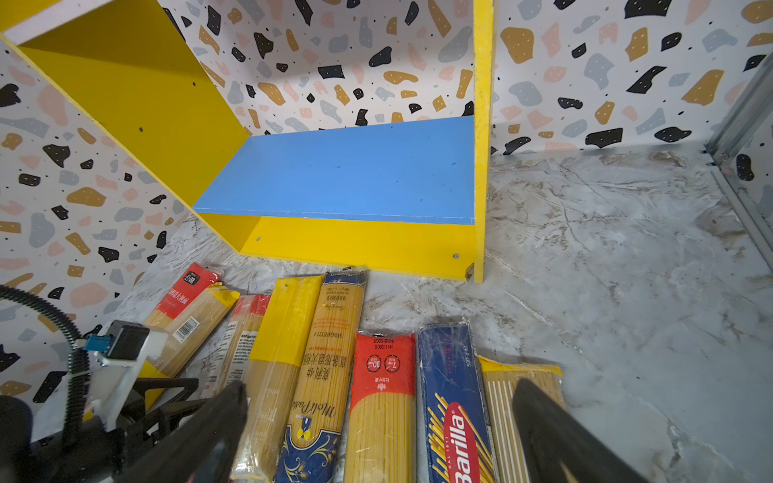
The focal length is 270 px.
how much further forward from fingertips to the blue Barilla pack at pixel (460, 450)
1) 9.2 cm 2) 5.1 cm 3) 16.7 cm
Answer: 1)
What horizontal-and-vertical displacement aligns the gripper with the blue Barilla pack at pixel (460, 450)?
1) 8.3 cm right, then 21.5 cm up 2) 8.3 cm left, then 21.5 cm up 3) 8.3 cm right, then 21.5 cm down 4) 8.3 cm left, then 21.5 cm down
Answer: 3)
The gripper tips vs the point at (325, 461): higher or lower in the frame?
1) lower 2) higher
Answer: 2)
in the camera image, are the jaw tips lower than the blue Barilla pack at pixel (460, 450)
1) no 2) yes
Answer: 1)
